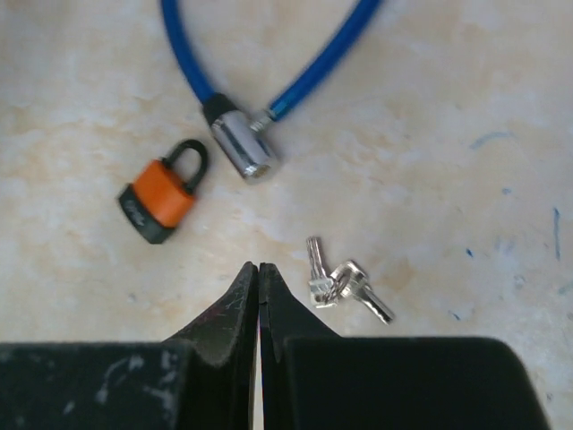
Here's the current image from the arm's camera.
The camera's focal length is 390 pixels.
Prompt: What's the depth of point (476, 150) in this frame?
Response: 20.2 cm

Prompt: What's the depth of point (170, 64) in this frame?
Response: 27.6 cm

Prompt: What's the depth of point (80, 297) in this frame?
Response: 31.1 cm

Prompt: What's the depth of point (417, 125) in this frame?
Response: 21.3 cm

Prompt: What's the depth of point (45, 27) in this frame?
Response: 32.9 cm

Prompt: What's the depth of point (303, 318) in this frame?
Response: 9.0 cm

